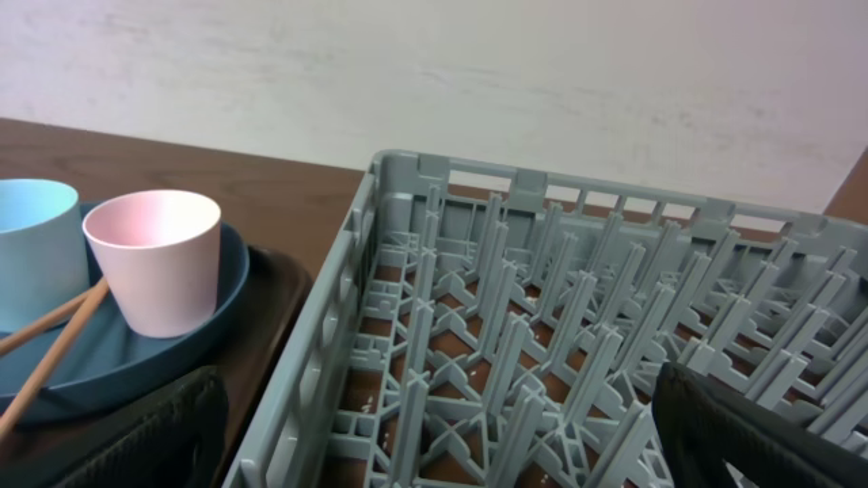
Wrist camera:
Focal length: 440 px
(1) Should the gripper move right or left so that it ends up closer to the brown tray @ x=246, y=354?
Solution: left
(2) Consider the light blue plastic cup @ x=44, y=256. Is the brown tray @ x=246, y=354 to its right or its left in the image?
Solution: right
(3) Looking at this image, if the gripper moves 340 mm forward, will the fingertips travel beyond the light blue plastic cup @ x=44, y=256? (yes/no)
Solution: yes
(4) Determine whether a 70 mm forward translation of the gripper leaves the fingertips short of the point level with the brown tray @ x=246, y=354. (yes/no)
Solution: yes
